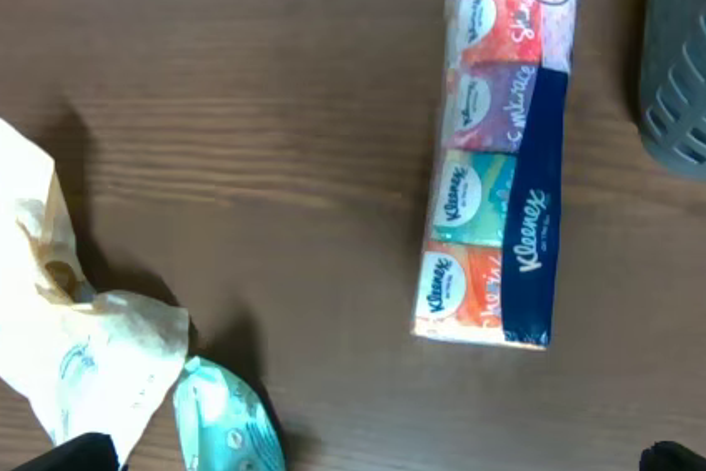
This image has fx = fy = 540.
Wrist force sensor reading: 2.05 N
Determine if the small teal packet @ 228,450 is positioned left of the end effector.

Yes.

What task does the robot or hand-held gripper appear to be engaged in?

Picking up or sorting tabletop items

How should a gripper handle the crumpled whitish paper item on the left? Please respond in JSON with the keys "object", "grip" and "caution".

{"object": "crumpled whitish paper item", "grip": "gentle pinch on a raised fold", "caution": "avoid tearing the paper or catching the teal packet beside it"}

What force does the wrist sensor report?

2.05 N

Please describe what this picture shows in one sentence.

A brown wood-grain surface is viewed from above, holding a multipack of colourful Kleenex tissues, a crumpled whitish paper item, a teal packet and part of a grey slotted container, with dark gripper tips visible at the lower edges.

